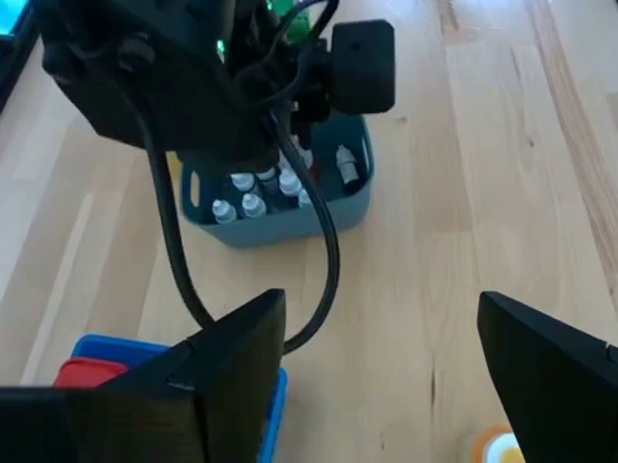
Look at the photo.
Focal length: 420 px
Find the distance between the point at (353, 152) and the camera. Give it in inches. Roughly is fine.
Around 15 inches.

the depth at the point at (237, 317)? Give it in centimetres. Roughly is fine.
9 centimetres, roughly.

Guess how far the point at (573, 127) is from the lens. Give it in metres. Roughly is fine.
Roughly 0.36 metres from the viewpoint.

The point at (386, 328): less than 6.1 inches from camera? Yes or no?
no

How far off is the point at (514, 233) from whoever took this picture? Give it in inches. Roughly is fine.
Roughly 13 inches from the viewpoint.

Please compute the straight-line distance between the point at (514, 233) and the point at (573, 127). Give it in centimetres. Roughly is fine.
Somewhere around 13 centimetres.

